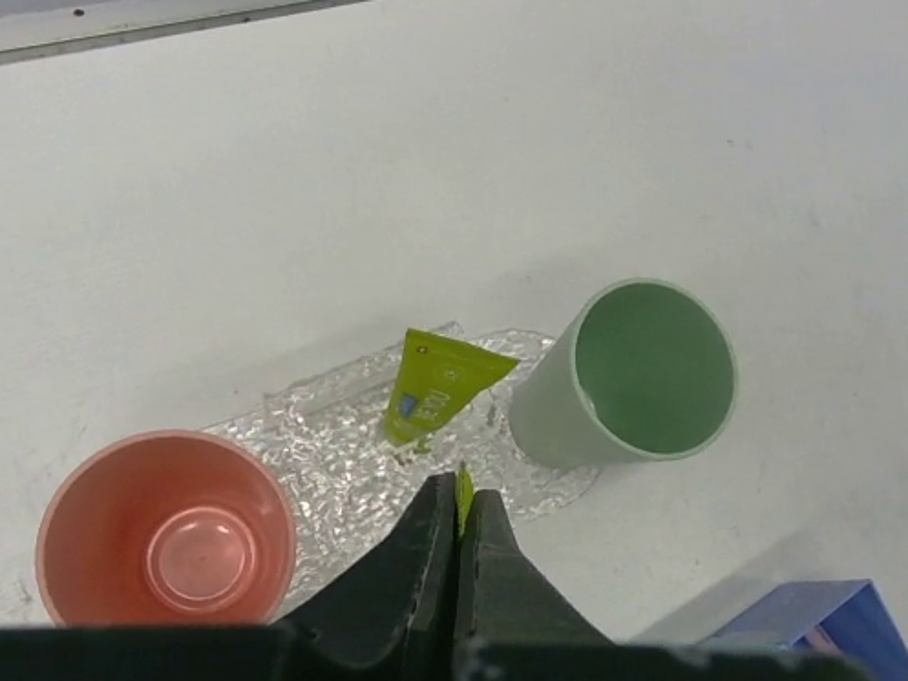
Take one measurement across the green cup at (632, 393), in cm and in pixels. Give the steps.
Real size ~ 8.4 cm
Endpoints: (562, 337), (700, 448)
Apparent size = sqrt((700 - 562)**2 + (448 - 337)**2) = 177 px
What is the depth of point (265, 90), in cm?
44.5
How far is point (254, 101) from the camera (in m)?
0.441
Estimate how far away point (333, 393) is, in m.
0.417
